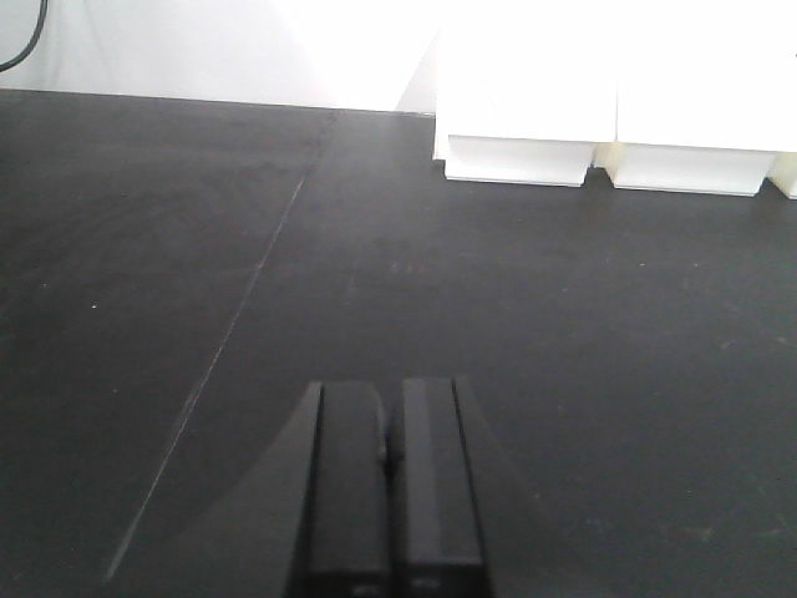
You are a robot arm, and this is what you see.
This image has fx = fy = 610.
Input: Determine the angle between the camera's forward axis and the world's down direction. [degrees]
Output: 55°.
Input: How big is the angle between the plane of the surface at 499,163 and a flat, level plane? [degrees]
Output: 82°.
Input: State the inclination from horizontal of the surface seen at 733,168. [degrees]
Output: 76°.
